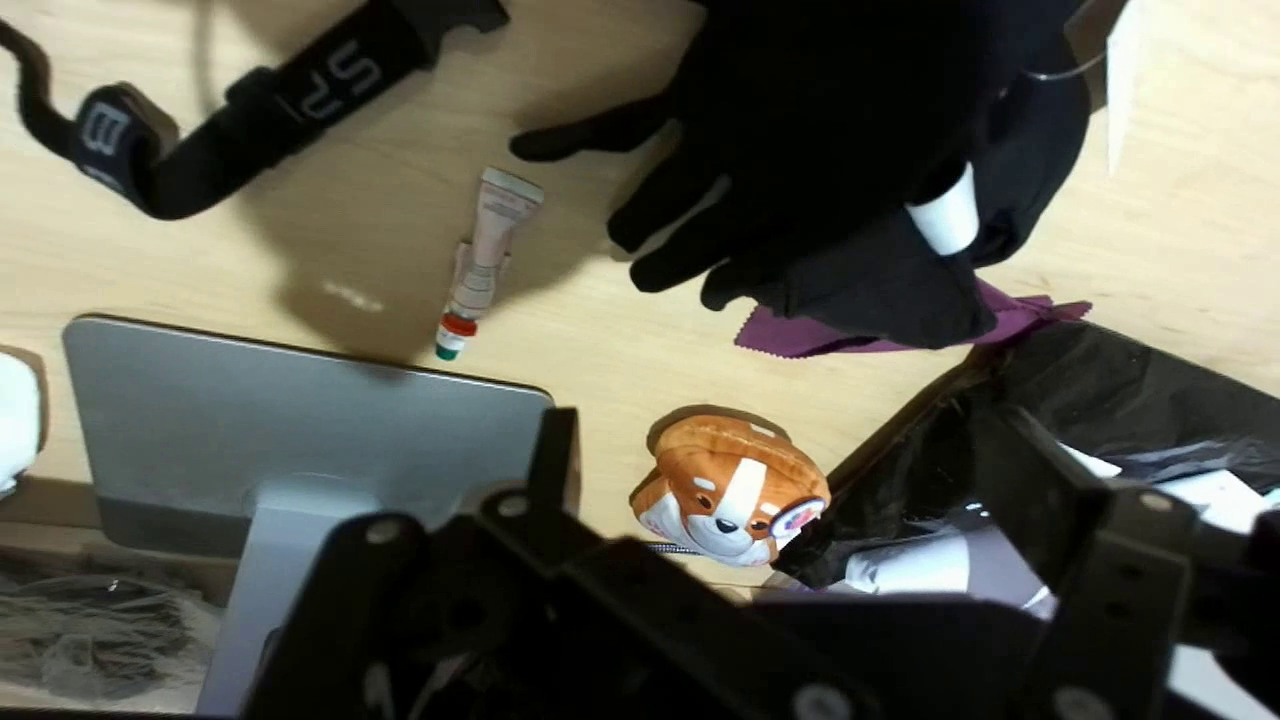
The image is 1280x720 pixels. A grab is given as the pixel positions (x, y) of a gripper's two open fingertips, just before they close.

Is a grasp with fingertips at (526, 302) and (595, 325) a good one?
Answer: No

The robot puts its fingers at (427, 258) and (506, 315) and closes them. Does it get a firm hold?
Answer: Yes

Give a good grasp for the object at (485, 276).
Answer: [[445, 240], [524, 265]]

